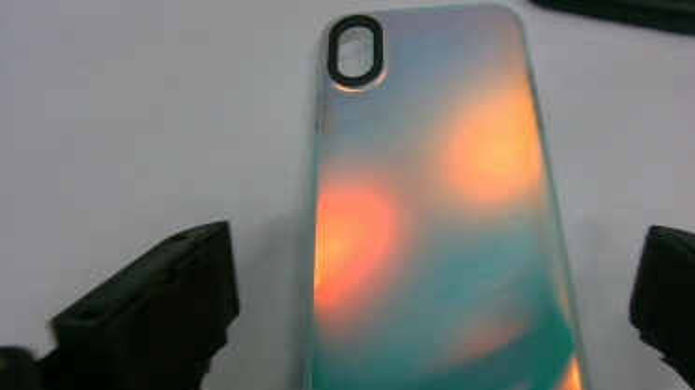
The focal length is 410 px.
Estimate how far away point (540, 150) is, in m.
0.135
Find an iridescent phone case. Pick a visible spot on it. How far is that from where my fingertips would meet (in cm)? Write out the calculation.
Where the fingertips would meet: at (430, 251), depth ≈ 11.4 cm
Iridescent phone case: at (447, 357), depth ≈ 9.5 cm
Ahead = object depth − fingertip depth = 9.5 − 11.4 = -1.9 cm
Right of the fingertips ≈ 0.2 cm
Down from the fingertips ≈ 2.4 cm
Straight-line distance = √(ahead² + right² + down²) = √((-1.9)² + 0.2² + 2.4²) = 3.1 cm
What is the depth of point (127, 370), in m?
0.058
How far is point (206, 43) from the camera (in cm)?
16.0
